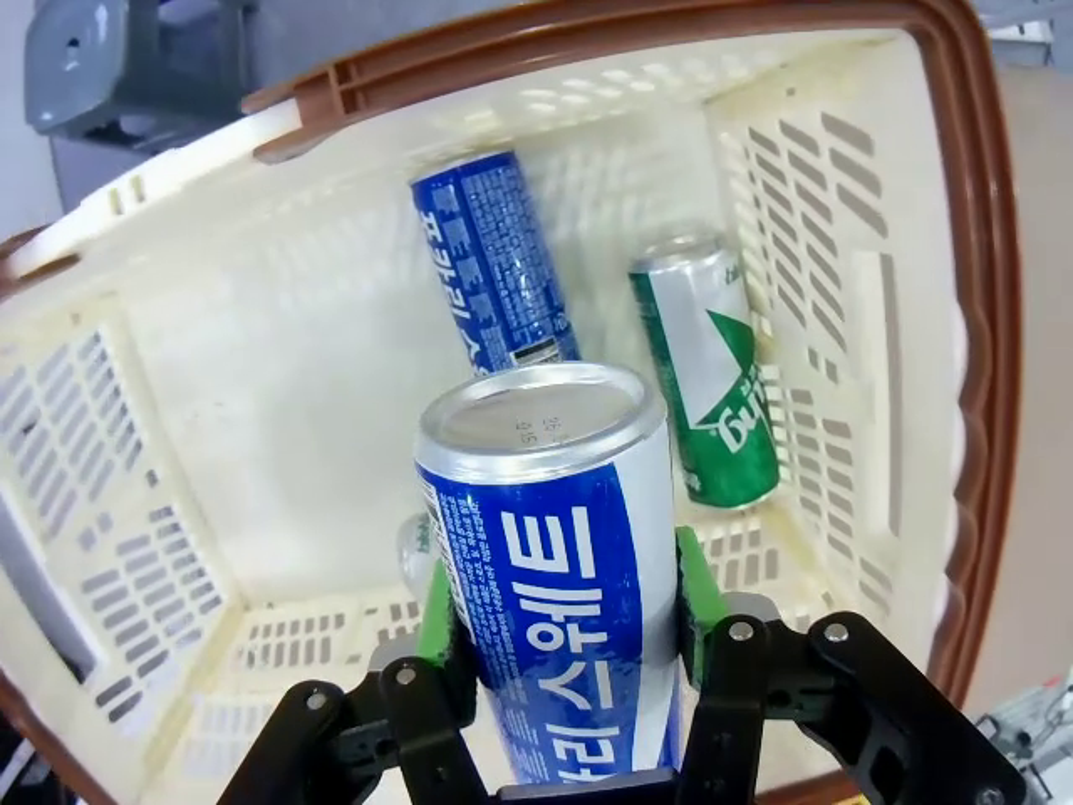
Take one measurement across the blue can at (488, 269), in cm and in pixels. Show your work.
Actual size ~ 4.9 cm
Edges: (443, 285), (546, 250)
Size in the image = sqrt((546 - 443)**2 + (285 - 250)**2) = 109 px
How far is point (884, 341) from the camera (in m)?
0.166
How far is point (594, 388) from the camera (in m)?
0.121
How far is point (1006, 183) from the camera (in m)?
0.095
